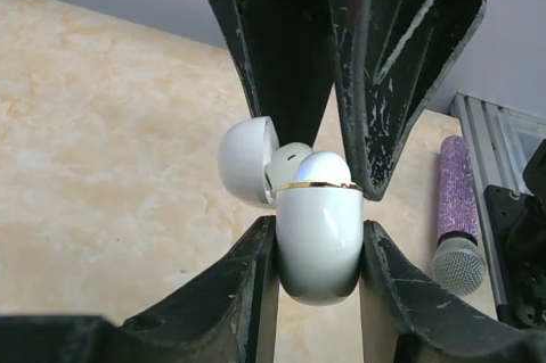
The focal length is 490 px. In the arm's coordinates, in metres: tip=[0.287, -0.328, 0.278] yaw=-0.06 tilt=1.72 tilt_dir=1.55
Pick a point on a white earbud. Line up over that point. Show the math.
White earbud: at (290, 178)
Where the gripper would land: (316, 233)
Offset right in the image: about -0.013 m
Offset up in the image: about -0.005 m, ignoring height (the point only appears above the landing spot because of the viewpoint)
Image right, in the arm's axes = (cos(yaw), sin(yaw)) = (cos(-0.06), sin(-0.06)) = (0.998, -0.060)
Image up, in the arm's axes = (-sin(yaw), cos(yaw)) = (0.060, 0.998)
Move = offset right * image right + offset up * image up = -0.013 * (0.998, -0.060) + (-0.005) * (0.060, 0.998) = (-0.013, -0.004) m
Goal = tip + move = (0.287, -0.328) + (-0.013, -0.004) = (0.274, -0.332) m
Distance to move = sqrt((-0.013)^2 + (-0.004)^2) = 0.014 m
Lined up before moving (within 0.02 m)? 0.014 < 0.02, so yes
